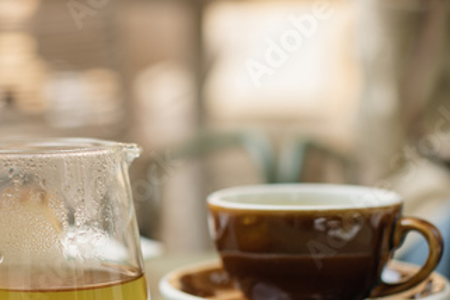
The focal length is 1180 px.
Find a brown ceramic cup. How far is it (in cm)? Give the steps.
Location: (314, 243)
Endpoints: (210, 232), (440, 248)
Size in the image = √((440 - 210)² + (248 - 232)²) = 231 px
True size ≈ 11.8 cm
Depth = focal length × true size / size in the image = 1180 × 11.8 / 231 = 60.3 cm
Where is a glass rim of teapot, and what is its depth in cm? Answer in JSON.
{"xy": [45, 146], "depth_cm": 55.9}
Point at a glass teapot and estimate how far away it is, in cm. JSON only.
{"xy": [37, 265], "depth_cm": 53.3}
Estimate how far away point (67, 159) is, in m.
0.54
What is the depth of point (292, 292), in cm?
61.1
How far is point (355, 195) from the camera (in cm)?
66.0
